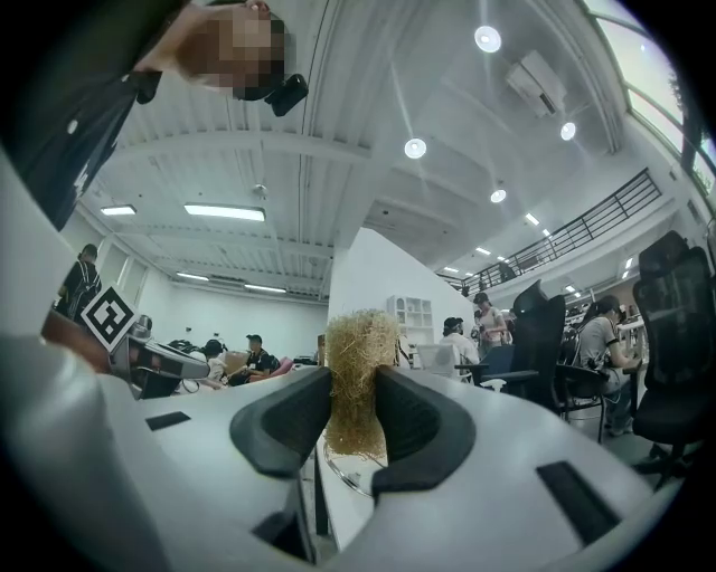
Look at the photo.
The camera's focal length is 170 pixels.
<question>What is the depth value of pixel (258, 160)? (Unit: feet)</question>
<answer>4.8 ft</answer>
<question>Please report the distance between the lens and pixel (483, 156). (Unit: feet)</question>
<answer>11.8 ft</answer>
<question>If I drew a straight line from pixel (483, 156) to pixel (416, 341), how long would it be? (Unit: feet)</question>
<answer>18.2 ft</answer>
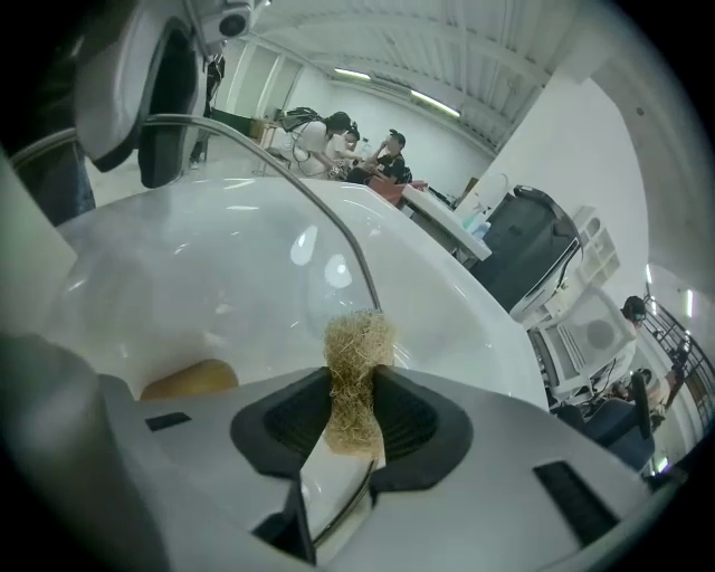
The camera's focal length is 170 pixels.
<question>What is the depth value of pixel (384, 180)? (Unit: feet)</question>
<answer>6.7 ft</answer>
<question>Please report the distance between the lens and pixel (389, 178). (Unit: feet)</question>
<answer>6.6 ft</answer>
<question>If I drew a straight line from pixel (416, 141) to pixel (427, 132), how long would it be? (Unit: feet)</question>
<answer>1.3 ft</answer>
